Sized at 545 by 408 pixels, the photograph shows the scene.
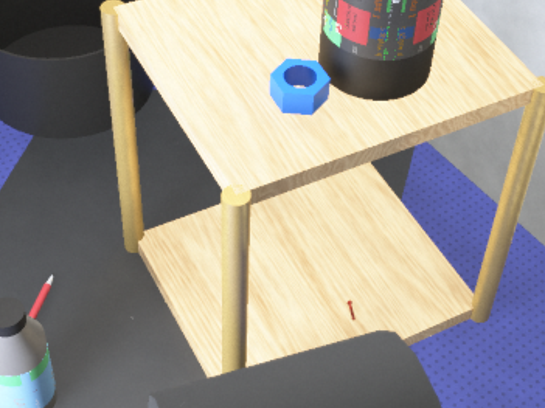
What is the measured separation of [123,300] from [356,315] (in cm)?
22.3

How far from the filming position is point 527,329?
1.04 meters

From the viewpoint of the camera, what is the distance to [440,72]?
2.718 feet

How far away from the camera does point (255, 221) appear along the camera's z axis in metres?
1.10

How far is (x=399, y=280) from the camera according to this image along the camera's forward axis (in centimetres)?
105.1

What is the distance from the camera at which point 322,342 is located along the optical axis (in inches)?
39.40

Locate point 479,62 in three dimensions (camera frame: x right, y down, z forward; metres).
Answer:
(0.162, -0.111, 0.837)

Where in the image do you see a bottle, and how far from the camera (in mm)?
(17, 363), 889 mm

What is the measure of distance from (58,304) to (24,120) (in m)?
0.24

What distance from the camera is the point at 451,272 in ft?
3.48

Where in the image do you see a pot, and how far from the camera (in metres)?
(52, 24), 1.303 metres

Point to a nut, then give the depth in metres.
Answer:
(295, 95), 0.777 metres

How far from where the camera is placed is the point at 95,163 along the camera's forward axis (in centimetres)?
116.5

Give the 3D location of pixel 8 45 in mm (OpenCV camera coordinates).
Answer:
(-311, -187, 1282)

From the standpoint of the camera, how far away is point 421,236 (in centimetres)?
108.9
